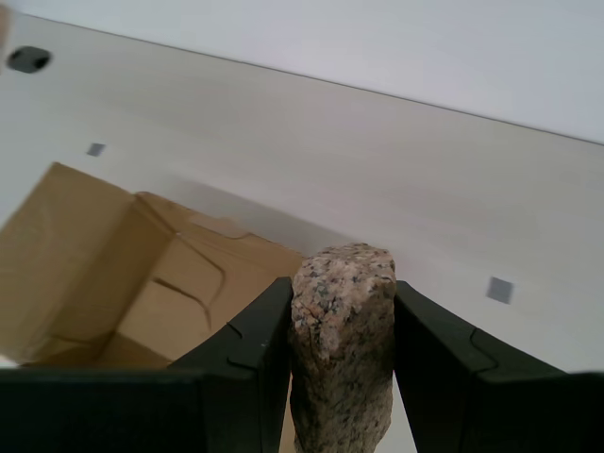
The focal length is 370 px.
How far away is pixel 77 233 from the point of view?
34.9 cm

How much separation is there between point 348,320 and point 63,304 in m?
0.36

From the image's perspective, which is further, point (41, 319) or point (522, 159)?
point (522, 159)

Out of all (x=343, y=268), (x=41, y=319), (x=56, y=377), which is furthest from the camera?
(x=41, y=319)

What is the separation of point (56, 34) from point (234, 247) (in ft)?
2.00

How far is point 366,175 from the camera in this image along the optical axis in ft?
1.59

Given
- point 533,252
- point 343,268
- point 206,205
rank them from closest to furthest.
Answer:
point 343,268 < point 533,252 < point 206,205

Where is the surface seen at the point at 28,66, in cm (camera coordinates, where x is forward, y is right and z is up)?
(66.0, -50.4, 29.4)

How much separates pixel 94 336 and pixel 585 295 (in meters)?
0.53

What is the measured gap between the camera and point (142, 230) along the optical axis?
0.41m

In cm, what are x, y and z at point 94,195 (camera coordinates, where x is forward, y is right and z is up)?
(35.7, -20.8, 3.2)

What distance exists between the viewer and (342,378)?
86mm

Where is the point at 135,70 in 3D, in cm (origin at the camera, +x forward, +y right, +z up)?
(62.2, -29.3, 27.1)

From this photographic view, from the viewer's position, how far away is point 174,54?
2.056 ft

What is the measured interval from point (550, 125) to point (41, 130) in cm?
75.2

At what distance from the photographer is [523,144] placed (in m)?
0.47

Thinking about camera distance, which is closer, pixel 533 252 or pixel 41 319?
pixel 41 319

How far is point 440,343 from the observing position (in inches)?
2.67

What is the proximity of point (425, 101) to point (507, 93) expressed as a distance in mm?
105

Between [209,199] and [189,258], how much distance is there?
9.0 centimetres

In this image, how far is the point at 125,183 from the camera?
0.53 m

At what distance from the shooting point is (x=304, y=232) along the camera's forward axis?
463mm
